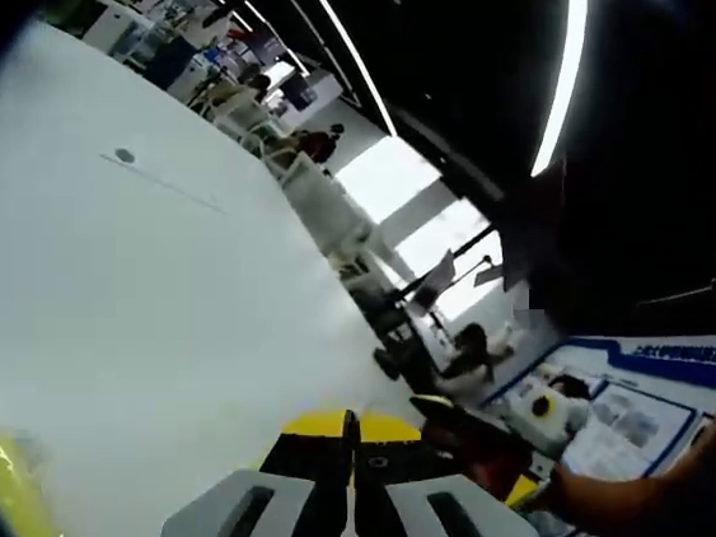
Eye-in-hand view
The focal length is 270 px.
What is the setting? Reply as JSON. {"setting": "indoor workspace", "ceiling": "dark with strip lights"}
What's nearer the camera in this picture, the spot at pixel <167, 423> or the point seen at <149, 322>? The spot at pixel <167, 423>.
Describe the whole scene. The view is tilted and a bit blurry, with a gripper at the bottom edge in front of a large white surface. Beyond it is an indoor room with a few people, white chairs and bright windows. The ceiling is dark with long strips of light, and there is a board with blue trim at the lower right.
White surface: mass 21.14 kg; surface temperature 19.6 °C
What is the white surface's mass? 21.14 kg
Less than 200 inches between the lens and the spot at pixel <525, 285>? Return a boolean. True
